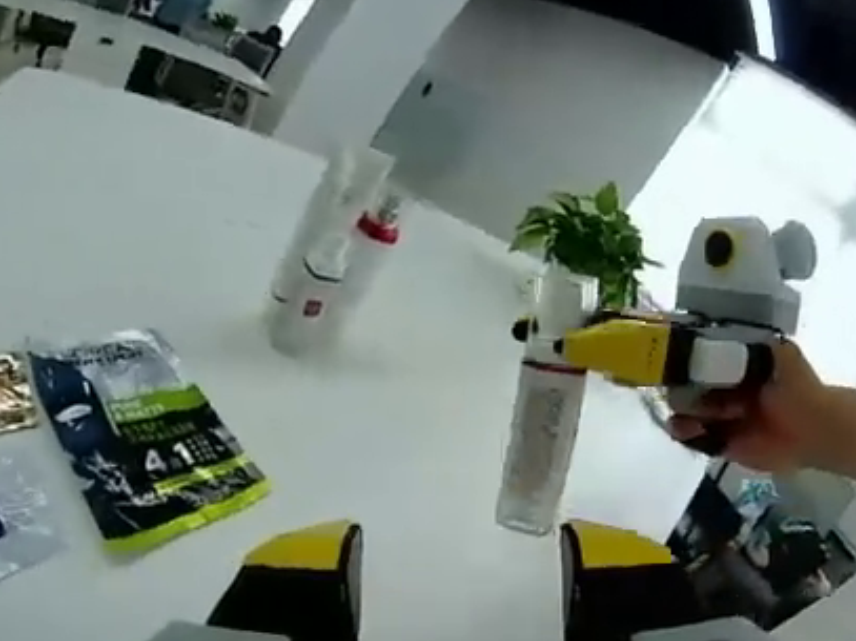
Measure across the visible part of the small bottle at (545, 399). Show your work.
Real size ≈ 3.0 cm
Endpoints: (517, 394), (581, 407)
Size in pixels = √((581 - 517)² + (407 - 394)²) = 65 px
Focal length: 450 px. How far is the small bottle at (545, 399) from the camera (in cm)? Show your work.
Distance from the camera = focal length · real size / size in pixels = 450 · 3.0 / 65 = 20.8 cm
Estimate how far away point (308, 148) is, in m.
2.72
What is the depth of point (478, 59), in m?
3.20
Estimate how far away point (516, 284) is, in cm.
122.4
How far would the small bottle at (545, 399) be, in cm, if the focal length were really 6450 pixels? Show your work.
Distance from the camera = focal length · real size / size in pixels = 6450 · 3.0 / 65 = 297.7 cm
